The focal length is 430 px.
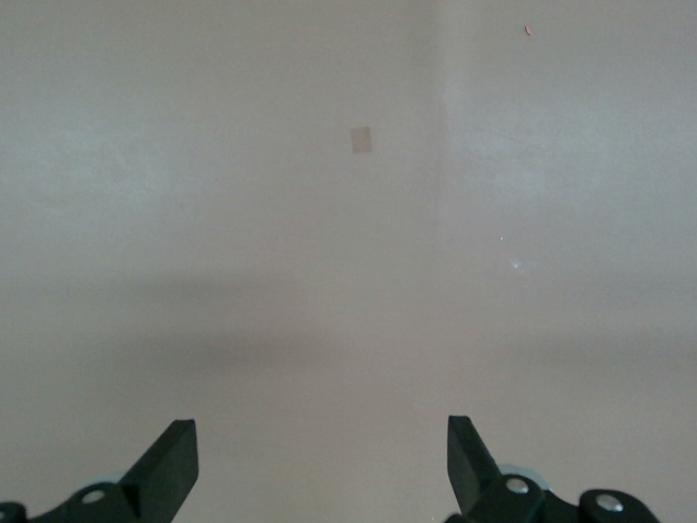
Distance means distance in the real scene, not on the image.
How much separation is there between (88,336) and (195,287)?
0.158m

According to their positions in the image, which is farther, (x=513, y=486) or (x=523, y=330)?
(x=523, y=330)

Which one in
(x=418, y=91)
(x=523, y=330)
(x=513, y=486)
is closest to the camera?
(x=513, y=486)

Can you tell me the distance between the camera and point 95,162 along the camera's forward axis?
520 mm

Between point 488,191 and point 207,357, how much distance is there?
41.2 centimetres

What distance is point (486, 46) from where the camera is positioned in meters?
0.494

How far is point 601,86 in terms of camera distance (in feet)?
1.627

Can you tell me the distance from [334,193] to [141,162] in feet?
0.783

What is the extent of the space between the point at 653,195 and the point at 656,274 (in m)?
0.098

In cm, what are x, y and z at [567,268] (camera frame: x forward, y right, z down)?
(52.4, 27.2, 0.8)

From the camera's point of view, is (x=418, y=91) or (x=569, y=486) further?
(x=569, y=486)

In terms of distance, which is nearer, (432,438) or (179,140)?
(179,140)

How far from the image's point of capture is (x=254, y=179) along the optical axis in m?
0.519

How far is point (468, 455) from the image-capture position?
4.74 inches

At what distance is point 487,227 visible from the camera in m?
0.520

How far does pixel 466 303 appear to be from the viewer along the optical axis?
0.532 metres

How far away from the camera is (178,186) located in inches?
20.54

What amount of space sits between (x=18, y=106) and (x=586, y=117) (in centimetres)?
68.2

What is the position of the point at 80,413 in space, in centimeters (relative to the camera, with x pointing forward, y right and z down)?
(56.3, -35.8, 20.4)

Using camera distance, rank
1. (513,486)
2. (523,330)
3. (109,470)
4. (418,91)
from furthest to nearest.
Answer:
(109,470)
(523,330)
(418,91)
(513,486)

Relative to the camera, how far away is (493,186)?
1.685 feet

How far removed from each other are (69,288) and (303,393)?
32.8 centimetres

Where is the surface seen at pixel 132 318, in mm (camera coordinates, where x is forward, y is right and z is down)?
(545, -278, 73)
